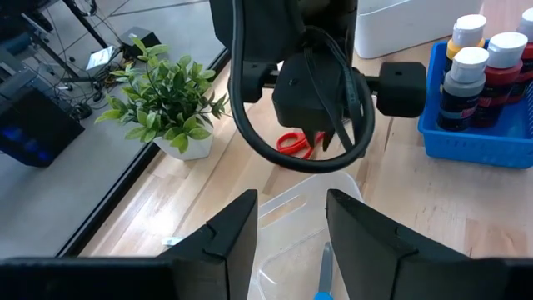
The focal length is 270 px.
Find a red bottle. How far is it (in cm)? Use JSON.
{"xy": [508, 42], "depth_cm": 24.2}
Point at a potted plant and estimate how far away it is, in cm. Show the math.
Location: (169, 107)
Edge pixels: (149, 142), (181, 58)
Apparent size = √((181 − 149)² + (142 − 58)²) = 90 px
Physical size ≈ 12.0 cm
Distance = focal length × physical size ÷ apparent size = 270 × 12.0 ÷ 90 = 36.0 cm
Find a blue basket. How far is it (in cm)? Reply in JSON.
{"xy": [496, 146], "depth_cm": 24.4}
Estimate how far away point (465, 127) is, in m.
0.297
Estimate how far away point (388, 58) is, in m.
0.432
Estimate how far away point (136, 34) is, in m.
3.057
